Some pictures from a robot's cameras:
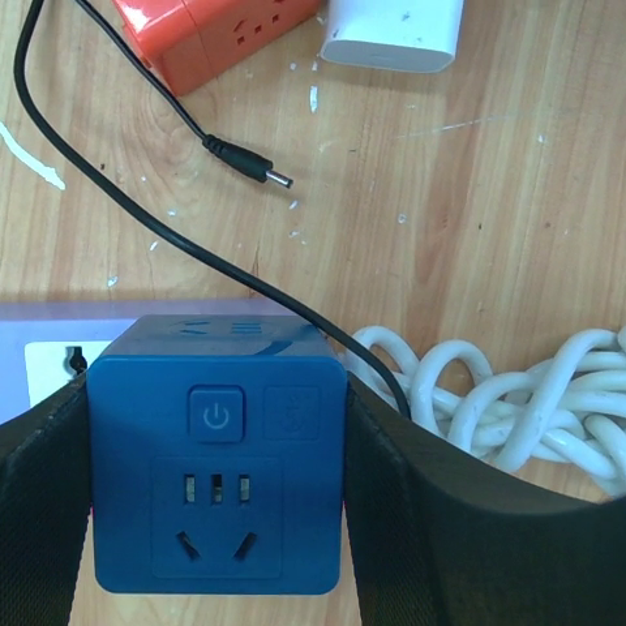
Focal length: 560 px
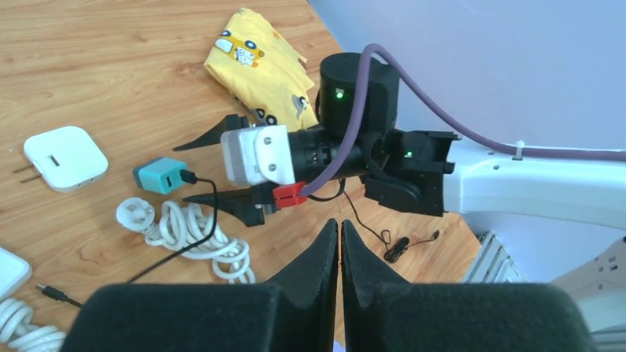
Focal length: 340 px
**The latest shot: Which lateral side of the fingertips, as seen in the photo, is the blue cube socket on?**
left

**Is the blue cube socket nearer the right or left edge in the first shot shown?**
left

